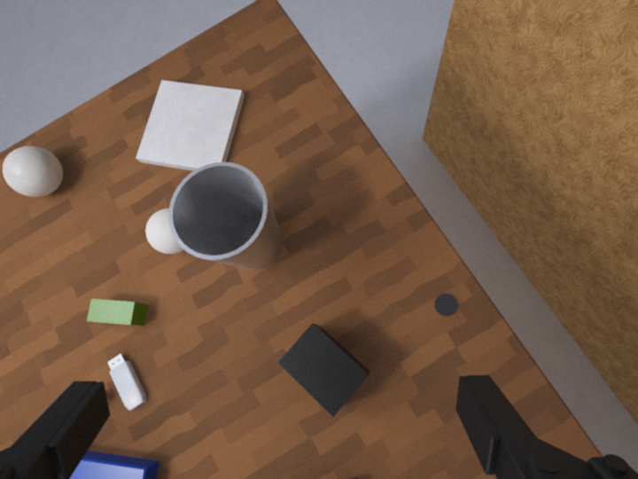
what is distance of the cup at 225,217 to the camera
I need it in mm. Number only.

379

distance from camera to the plug at 127,382? I need it in mm. Number only.

381

Compare the depth of the coin at 446,304 and the spot at pixel 8,84; which is closer to the camera?

coin at 446,304

distance from camera to the spot at pixel 199,303? I need it in mm. Number only.

399

does the tile at 190,125 sit closer to the lens than the ball at 161,233 does
(Y/N)

N

What distance is the spot at pixel 17,406 from the camera at? I need it in mm. Number only.

397

what is distance of the block at 324,368 to the camera
I need it in mm. Number only.

322

Next: depth of the spot at pixel 423,0 minus depth of the spot at pixel 539,99. I need it in mm. Number only.

625

